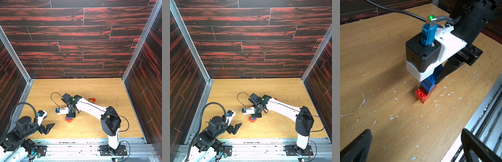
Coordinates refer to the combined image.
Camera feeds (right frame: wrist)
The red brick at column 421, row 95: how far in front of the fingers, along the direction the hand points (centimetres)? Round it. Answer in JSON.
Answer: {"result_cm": 15}
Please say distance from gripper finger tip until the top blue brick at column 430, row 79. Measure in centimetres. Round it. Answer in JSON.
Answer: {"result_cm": 13}
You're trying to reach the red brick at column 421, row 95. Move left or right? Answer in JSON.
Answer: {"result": "right"}
